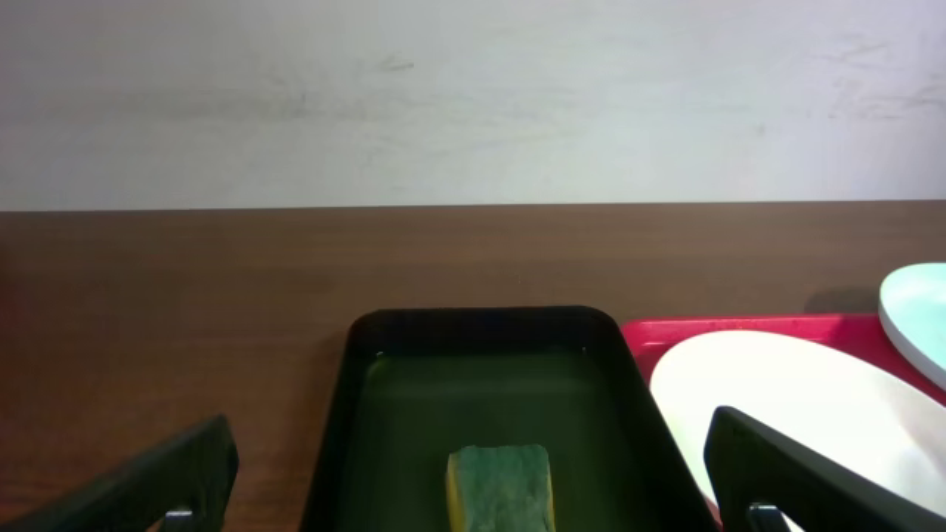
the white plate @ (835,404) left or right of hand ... right
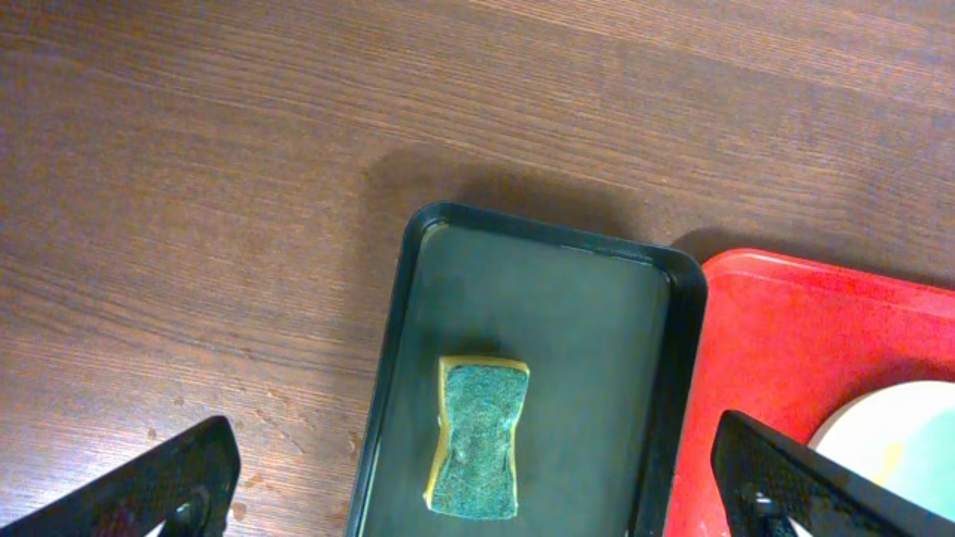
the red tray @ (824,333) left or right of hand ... right
